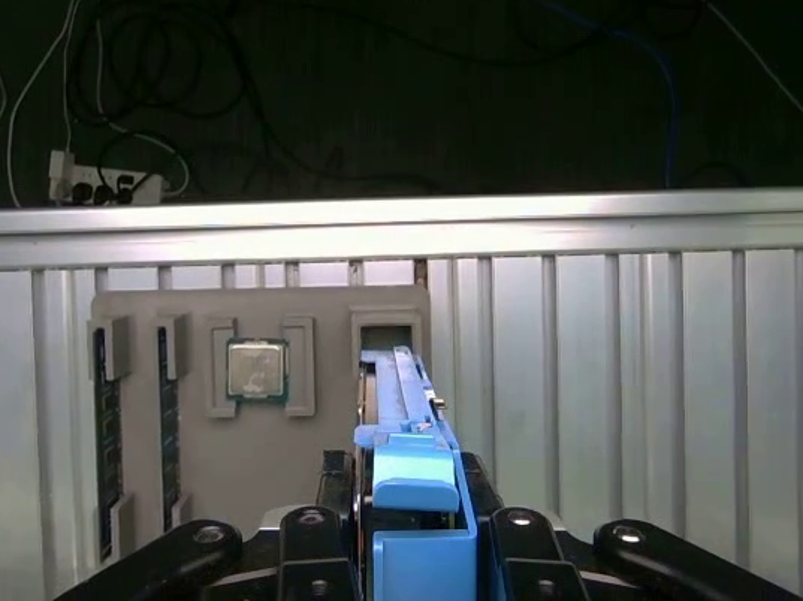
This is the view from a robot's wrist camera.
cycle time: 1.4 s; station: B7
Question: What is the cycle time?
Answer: The cycle time is 1.4 s.

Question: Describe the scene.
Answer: A black gripper holds a blue part above a grooved metal surface. A grey tray on the surface holds a square computer chip and two long, thin circuit boards. Beyond the metal edge is a dark area with loose cables and a white power strip.

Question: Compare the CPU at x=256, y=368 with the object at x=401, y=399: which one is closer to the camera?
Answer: the object at x=401, y=399

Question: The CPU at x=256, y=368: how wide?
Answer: 3.6 centimeters

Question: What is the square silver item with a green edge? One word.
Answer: CPU

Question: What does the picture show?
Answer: A black gripper holds a blue part near a grey tray of computer components on a grooved metal surface.

